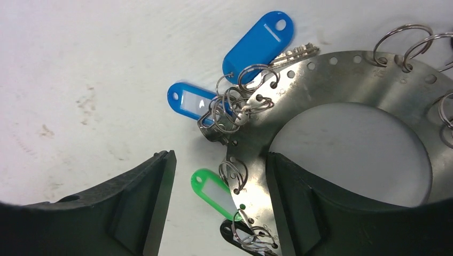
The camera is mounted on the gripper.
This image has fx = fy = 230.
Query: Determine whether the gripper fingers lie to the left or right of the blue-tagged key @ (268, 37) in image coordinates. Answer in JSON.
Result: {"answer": "left"}
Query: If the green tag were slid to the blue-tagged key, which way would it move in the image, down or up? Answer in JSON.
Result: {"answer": "up"}
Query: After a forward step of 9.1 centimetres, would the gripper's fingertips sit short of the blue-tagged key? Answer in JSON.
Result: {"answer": false}
